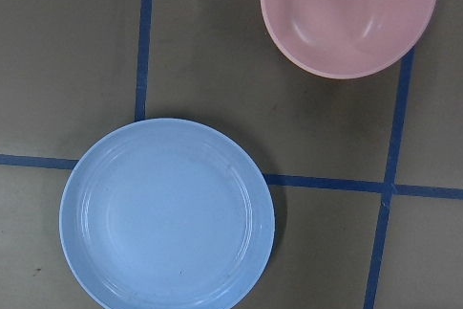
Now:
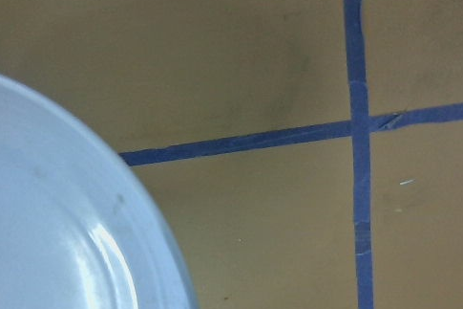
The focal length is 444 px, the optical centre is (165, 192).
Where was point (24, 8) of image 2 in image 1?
out of view
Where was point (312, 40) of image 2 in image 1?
[114, 112]
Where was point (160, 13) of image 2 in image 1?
[29, 74]
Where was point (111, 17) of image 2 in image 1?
out of view
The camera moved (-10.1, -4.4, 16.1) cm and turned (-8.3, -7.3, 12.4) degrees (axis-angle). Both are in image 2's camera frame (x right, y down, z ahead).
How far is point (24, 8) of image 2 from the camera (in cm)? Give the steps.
In image 1: out of view, so can't triangulate
Depth ≈ 26.6 cm
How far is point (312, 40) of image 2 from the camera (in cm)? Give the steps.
In image 1: (114, 112)
Lens distortion: small
With the camera's turn undone = (114, 112) rotated by (8.3, 7.3, -12.4) degrees = (146, 52)
Shift in x = 146 - 312 = -166 px
Pixels from centre = 146 - 165 = -19 px
Depth = (focal length × move right - pixels from centre × move ahead) / shift = (444 × (-10.1) - (-19) × 16.1) / (-166) = (-4484.4 - (-305.9)) / (-166) = -4178.5 / (-166) = 25.2 cm
